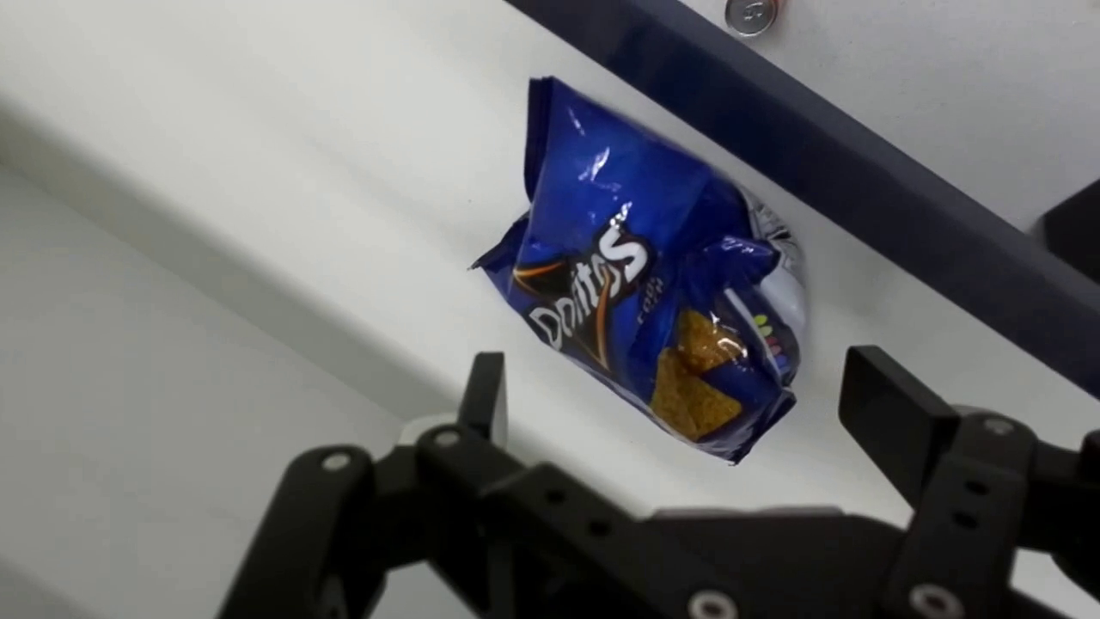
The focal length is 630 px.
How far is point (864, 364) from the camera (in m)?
0.151
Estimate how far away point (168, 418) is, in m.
0.394
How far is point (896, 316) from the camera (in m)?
0.225
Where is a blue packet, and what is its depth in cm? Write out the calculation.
Position in the image: (643, 263)
Edges: (577, 361), (714, 171)
Size in pixels = √((714 − 577)² + (361 − 171)²) = 234 px
Actual size ≈ 8.4 cm
Distance = focal length × actual size ÷ size in pixels = 630 × 8.4 ÷ 234 = 22.6 cm
